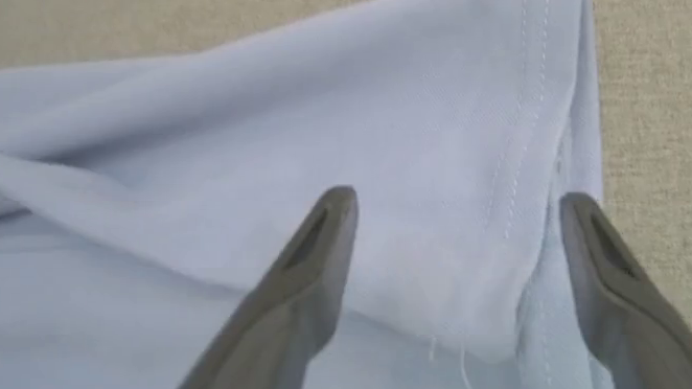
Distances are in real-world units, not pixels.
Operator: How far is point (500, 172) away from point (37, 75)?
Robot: Approximately 19.6 centimetres.
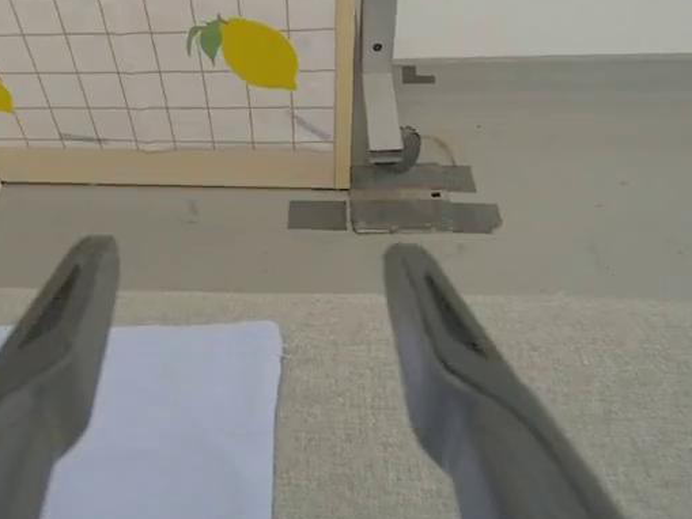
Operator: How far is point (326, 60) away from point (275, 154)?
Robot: Approximately 14.9 centimetres.
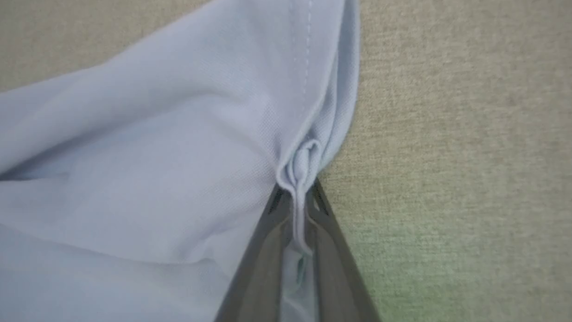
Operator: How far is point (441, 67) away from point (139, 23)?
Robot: Approximately 15.9 centimetres.
